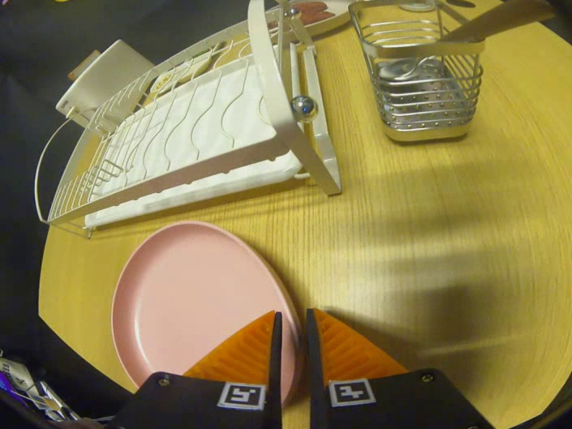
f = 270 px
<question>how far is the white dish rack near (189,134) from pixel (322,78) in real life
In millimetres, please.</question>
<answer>177 millimetres</answer>
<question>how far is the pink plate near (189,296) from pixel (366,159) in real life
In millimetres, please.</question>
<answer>189 millimetres</answer>
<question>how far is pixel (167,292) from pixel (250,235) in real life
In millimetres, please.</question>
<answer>101 millimetres</answer>
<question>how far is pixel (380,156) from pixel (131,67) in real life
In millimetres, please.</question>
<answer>595 millimetres</answer>
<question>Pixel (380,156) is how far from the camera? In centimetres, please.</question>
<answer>18.5 centimetres</answer>
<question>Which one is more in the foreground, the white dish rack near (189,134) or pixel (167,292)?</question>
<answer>Pixel (167,292)</answer>
